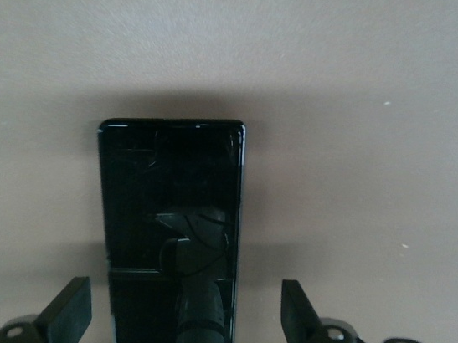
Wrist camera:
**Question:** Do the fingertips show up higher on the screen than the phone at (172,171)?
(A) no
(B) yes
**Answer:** (A)

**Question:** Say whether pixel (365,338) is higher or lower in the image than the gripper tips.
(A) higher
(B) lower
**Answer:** (B)

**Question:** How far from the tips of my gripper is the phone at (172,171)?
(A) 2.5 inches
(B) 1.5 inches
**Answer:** (A)

